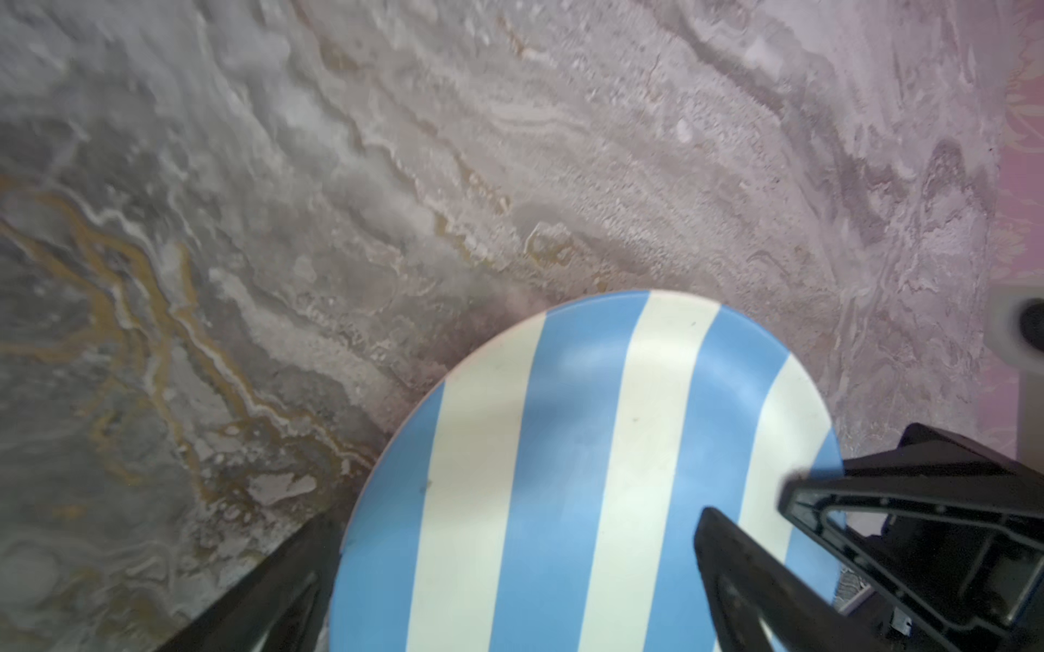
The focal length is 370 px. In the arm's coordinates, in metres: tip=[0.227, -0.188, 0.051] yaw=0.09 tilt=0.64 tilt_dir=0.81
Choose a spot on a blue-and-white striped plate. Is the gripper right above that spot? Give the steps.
Blue-and-white striped plate: at (636, 411)
Spot straight below the gripper: (470, 481)
Gap right in the picture ~ 0.062 m
Gap up in the picture ~ 0.016 m
Picture right, in the arm's axes = (cos(yaw), sin(yaw)) = (cos(0.09), sin(0.09)) = (0.996, 0.090)
Picture up, in the arm's axes = (-sin(yaw), cos(yaw)) = (-0.090, 0.996)
Move = gap right * picture right + gap up * picture up = 0.062 * (0.996, 0.090) + 0.016 * (-0.090, 0.996) = (0.060, 0.022) m
New position = tip + move = (0.227, -0.188) + (0.060, 0.022) = (0.287, -0.166) m
Distance to move = sqrt(0.060**2 + 0.022**2) = 0.064 m
Lined up (within 0.02 m)? 0.064 >= 0.02, so no
